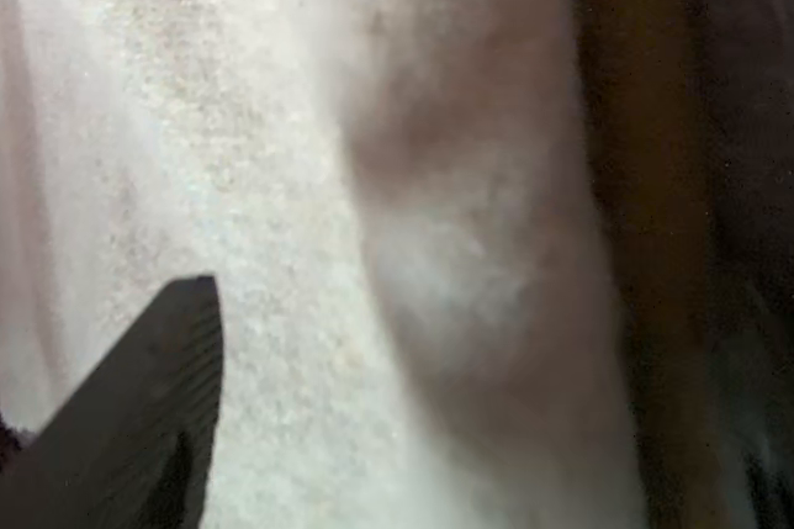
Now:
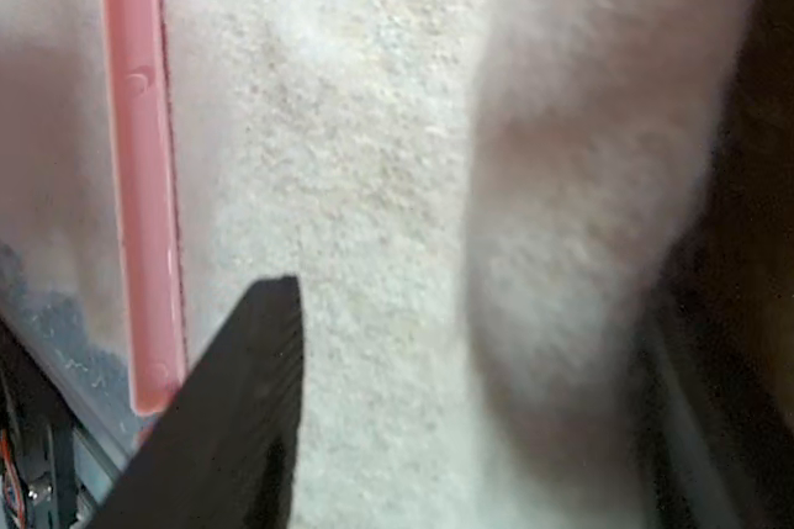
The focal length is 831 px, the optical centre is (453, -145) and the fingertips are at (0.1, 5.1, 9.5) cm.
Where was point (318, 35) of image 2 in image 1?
[151, 186]
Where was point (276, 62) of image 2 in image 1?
[130, 210]
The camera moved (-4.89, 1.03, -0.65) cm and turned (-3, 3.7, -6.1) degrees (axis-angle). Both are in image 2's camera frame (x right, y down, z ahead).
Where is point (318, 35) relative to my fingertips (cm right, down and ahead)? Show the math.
In image 1: (151, 186)
Lens distortion: small
With the camera's turn undone = (151, 186) rotated by (3, -3.7, 6.1) degrees = (63, 108)
Shift in x = 63 - 318 = -255 px
Pixels from centre = 63 - 453 = -390 px
Depth = (focal length × move right - pixels from centre × move ahead) / shift = (831 × (-4.89) - (-390) × (-0.65)) / (-255) = (-4063.59 - 253.5) / (-255) = -4317.09 / (-255) = 16.9 cm
Right of the camera ≈ -2.7 cm
Down from the camera ≈ 3.4 cm
From the fingertips = (right, down, depth) - fingertips = (-2.7, 3.4, 16.9) - (0.1, 5.1, 9.5) = (-2.8, -1.7, 7.4) cm
Is that point where the fingertips would close? no
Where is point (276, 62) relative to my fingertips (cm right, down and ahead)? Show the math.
In image 1: (130, 210)
Lens distortion: small
With the camera's turn undone = (130, 210) rotated by (3, -3.7, 6.1) degrees = (39, 130)
Shift in x = 39 - 276 = -237 px
Pixels from centre = 39 - 453 = -414 px
Depth = (focal length × move right - pixels from centre × move ahead) / shift = (831 × (-4.89) - (-414) × (-0.65)) / (-237) = (-4063.59 - 269.1) / (-237) = -4332.69 / (-237) = 18.3 cm
Right of the camera ≈ -3.9 cm
Down from the camera ≈ 4.2 cm
From the fingertips = (right, down, depth) - fingertips = (-3.9, 4.2, 18.3) - (0.1, 5.1, 9.5) = (-4.0, -0.9, 8.8) cm
Is that point where the fingertips would close? no
